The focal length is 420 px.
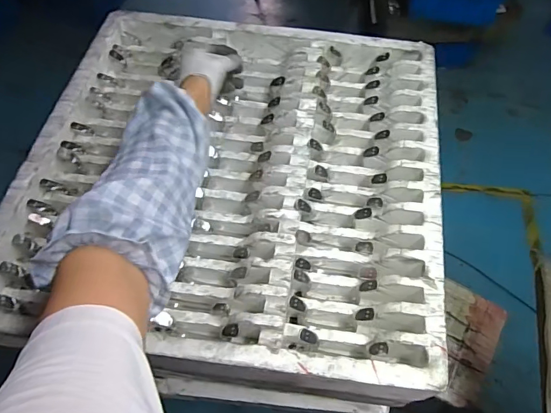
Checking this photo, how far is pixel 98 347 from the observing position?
0.260 meters

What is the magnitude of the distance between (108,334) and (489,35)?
79.89 inches

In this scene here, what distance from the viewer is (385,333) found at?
0.451 meters

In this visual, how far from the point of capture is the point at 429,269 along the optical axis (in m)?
0.480

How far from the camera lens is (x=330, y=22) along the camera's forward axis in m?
2.474

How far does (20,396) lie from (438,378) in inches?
14.30

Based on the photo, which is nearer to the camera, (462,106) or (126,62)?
(126,62)

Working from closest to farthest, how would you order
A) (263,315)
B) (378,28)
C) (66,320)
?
(66,320)
(263,315)
(378,28)

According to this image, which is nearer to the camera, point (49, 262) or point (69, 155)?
point (49, 262)

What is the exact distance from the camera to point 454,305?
1017mm

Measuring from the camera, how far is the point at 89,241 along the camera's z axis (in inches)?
14.12

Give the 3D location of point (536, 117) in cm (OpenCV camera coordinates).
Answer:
(118.1, -40.3, 185.4)

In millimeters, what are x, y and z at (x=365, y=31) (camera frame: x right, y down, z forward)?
(411, -783, 1914)

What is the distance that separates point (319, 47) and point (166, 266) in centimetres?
47.2

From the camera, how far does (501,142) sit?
76.18 inches

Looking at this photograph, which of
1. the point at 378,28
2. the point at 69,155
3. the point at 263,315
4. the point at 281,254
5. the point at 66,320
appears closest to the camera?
the point at 66,320

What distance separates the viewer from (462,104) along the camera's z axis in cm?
196.5

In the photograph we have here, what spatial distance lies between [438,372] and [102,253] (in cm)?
34.3

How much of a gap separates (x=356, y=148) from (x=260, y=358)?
329 mm

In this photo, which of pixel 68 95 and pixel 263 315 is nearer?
pixel 263 315

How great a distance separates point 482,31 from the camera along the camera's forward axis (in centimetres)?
178.8

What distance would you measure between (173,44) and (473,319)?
877mm

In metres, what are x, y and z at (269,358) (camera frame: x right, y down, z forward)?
(-0.006, 0.158, 0.434)
